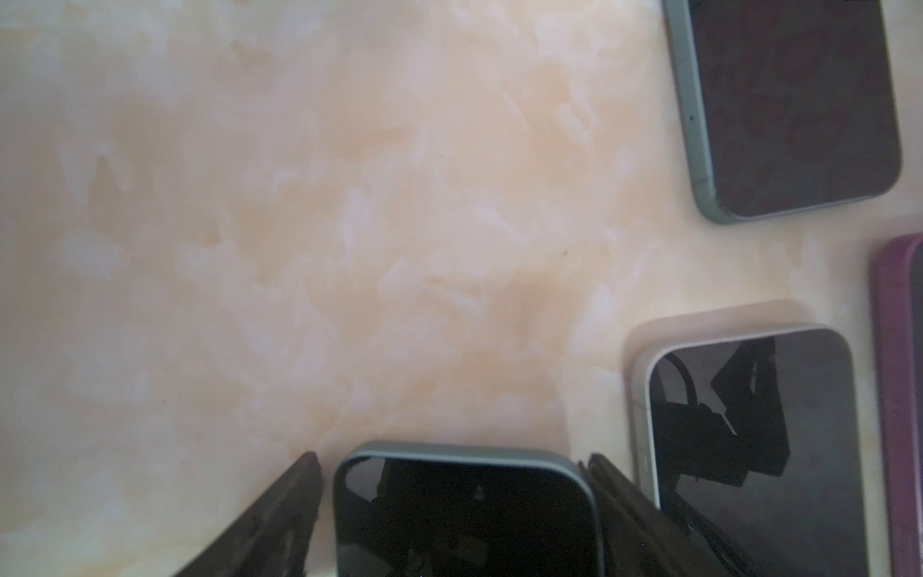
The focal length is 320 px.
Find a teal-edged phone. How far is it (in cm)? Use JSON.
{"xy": [437, 509], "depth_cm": 8.7}
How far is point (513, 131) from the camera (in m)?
0.100
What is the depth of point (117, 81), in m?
0.091
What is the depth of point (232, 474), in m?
0.093
